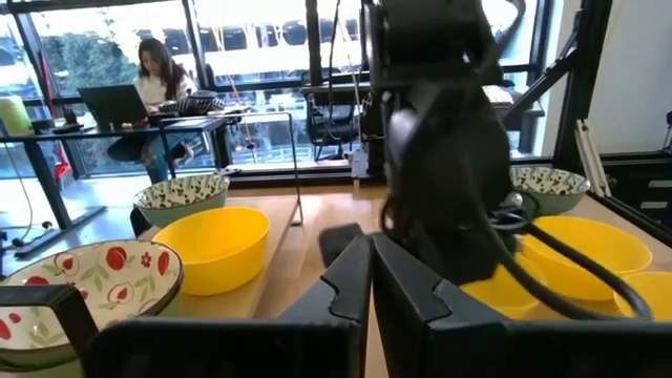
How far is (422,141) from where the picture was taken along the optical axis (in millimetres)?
199

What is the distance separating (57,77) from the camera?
9.849 feet

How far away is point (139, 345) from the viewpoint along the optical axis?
3.4 cm

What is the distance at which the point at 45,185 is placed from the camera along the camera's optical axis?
94.45 inches

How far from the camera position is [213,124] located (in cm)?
188.5

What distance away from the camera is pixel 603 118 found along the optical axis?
0.706 metres

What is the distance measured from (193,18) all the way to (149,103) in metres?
1.088

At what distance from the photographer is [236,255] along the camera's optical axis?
1.022ft

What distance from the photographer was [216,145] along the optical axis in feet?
7.234

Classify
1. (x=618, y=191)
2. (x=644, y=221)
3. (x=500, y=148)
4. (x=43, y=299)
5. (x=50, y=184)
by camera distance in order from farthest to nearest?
(x=50, y=184) → (x=618, y=191) → (x=644, y=221) → (x=500, y=148) → (x=43, y=299)

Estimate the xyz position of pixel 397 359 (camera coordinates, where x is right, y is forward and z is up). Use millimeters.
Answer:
(13, 75, -37)

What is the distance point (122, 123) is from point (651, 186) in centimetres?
234.1

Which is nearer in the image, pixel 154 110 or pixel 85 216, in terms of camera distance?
pixel 154 110

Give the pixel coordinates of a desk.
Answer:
(189, 125)

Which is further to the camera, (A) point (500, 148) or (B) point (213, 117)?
(B) point (213, 117)

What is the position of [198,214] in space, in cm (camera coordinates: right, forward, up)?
(-16.1, 38.9, -2.5)

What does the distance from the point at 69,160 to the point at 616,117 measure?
398.6 centimetres

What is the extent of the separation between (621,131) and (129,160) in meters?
2.486
